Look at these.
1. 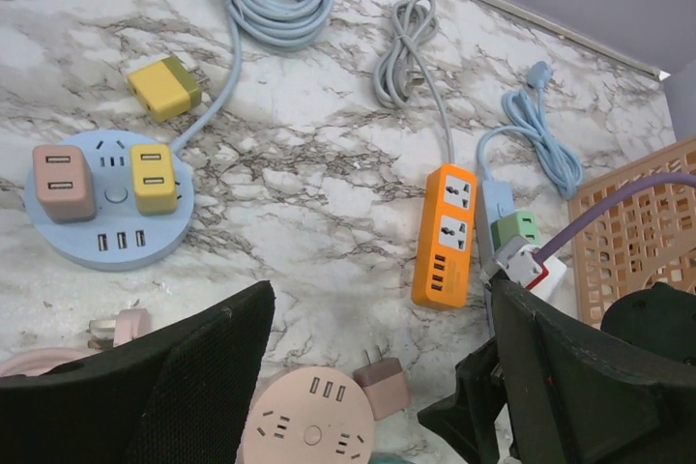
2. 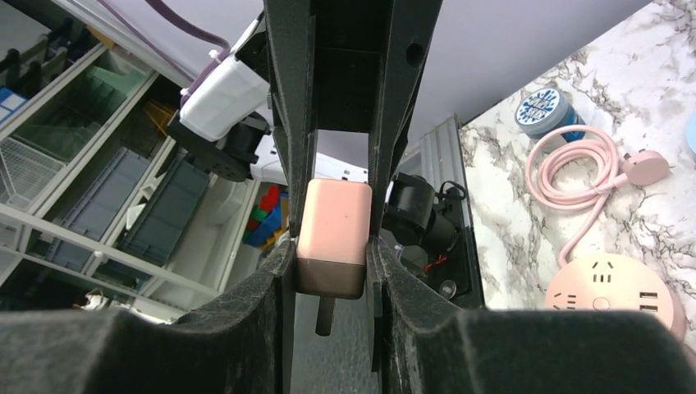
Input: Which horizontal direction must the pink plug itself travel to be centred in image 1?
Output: Right
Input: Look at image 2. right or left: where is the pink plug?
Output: Right
